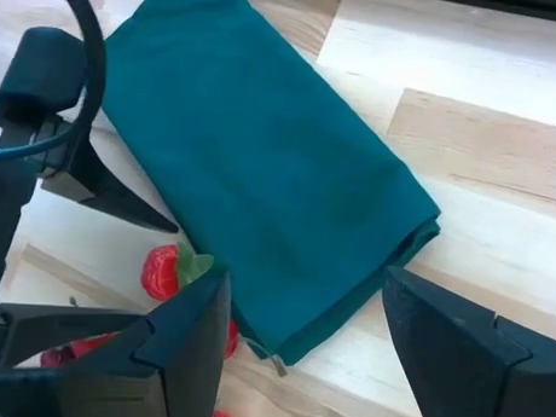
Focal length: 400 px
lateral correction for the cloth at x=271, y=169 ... Left: 16 millimetres.
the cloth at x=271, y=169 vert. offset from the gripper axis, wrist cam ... Up: 3 millimetres.
